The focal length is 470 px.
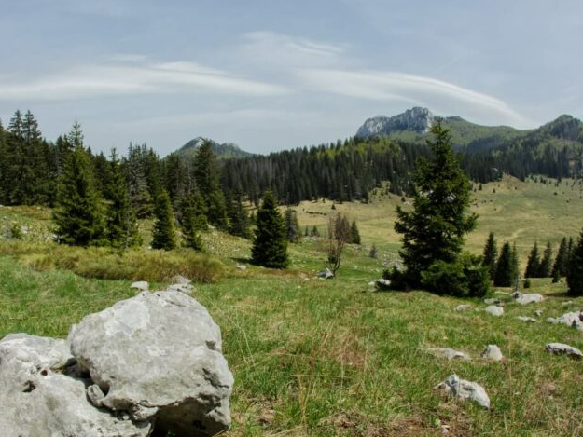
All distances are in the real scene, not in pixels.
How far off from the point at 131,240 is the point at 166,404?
167 feet

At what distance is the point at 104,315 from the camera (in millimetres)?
4229

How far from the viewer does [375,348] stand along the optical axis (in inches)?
309

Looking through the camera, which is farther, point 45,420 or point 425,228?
point 425,228

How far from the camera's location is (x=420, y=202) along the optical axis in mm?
26720

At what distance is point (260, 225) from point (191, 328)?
42864 millimetres

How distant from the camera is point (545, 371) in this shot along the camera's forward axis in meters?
8.44

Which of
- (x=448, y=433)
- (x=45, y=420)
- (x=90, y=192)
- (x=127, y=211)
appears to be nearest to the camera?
(x=45, y=420)

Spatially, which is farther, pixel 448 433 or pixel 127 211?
pixel 127 211

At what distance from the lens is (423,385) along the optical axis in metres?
6.45

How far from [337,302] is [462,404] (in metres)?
6.71

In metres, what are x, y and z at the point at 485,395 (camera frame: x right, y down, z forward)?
(2.55, 2.37, 6.33)

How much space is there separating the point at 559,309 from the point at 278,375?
20310mm

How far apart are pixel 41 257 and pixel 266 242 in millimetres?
31588

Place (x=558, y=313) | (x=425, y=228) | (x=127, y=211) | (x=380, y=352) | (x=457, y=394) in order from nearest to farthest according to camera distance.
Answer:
1. (x=457, y=394)
2. (x=380, y=352)
3. (x=558, y=313)
4. (x=425, y=228)
5. (x=127, y=211)

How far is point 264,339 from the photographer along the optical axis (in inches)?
265

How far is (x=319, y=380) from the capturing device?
583 cm

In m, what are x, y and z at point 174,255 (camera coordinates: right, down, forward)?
(-5.26, 1.70, 20.47)

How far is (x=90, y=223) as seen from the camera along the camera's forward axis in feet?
134

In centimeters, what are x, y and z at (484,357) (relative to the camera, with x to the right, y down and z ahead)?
(358, 263, 902)

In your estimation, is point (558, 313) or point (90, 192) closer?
point (558, 313)

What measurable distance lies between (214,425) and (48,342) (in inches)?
71.2

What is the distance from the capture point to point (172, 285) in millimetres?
12802
